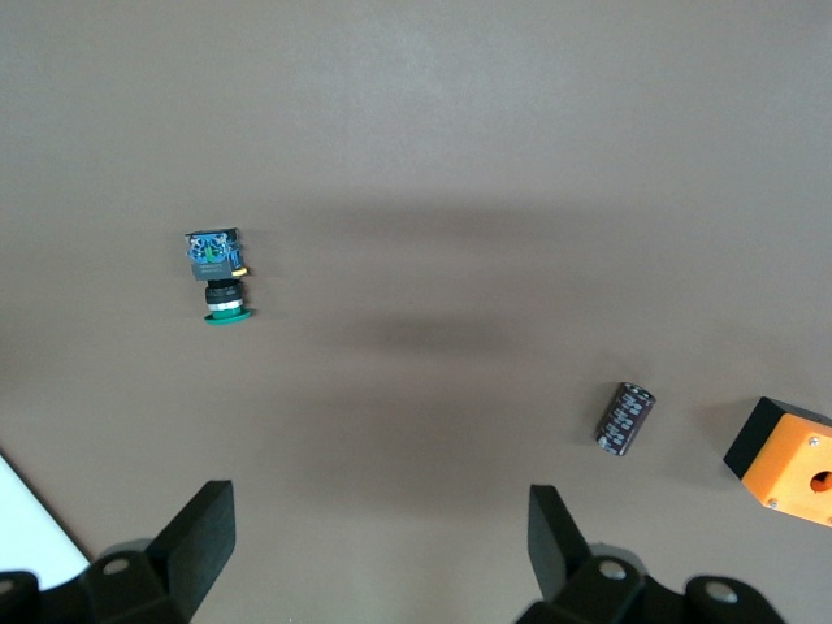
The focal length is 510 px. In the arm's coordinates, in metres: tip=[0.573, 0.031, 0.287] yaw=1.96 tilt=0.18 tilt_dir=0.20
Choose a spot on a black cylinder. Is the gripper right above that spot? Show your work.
Black cylinder: pixel (624, 416)
Spot straight below the gripper: (414, 286)
Error right in the picture ≈ 0.188 m
Error up in the picture ≈ -0.116 m
Picture right, in the arm's axes = (cos(yaw), sin(yaw)) = (cos(1.96), sin(1.96)) = (-0.379, 0.925)
Picture up, in the arm's axes = (-sin(yaw), cos(yaw)) = (-0.925, -0.379)
Move = error right × picture right + error up × picture up = 0.188 × (-0.379, 0.925) + (-0.116) × (-0.925, -0.379) = (0.036, 0.218) m
Target = tip + move = (0.573, 0.031) + (0.036, 0.218) = (0.609, 0.249) m
Distance to move = √(0.036² + 0.218²) = 0.221 m
Lined up (within 0.02 m)? 0.221 ≥ 0.02, so no
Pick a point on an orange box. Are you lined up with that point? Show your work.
Orange box: pixel (792, 460)
Spot straight below the gripper: (414, 286)
Error right in the picture ≈ 0.315 m
Error up in the picture ≈ -0.136 m
Picture right, in the arm's axes = (cos(yaw), sin(yaw)) = (cos(1.96), sin(1.96)) = (-0.379, 0.925)
Picture up, in the arm's axes = (-sin(yaw), cos(yaw)) = (-0.925, -0.379)
Move = error right × picture right + error up × picture up = 0.315 × (-0.379, 0.925) + (-0.136) × (-0.925, -0.379) = (0.006, 0.343) m
Target = tip + move = (0.573, 0.031) + (0.006, 0.343) = (0.579, 0.374) m
Distance to move = √(0.006² + 0.343²) = 0.343 m
Lined up (within 0.02 m)? 0.343 ≥ 0.02, so no
